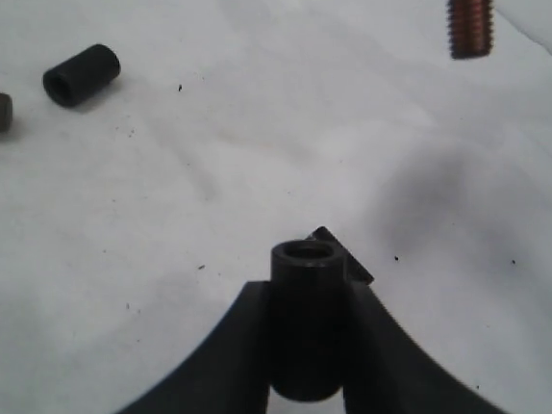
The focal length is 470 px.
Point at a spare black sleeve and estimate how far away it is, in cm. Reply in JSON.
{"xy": [82, 74], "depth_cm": 21.6}
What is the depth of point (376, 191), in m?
0.278
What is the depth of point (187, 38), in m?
0.290
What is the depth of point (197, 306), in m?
0.184
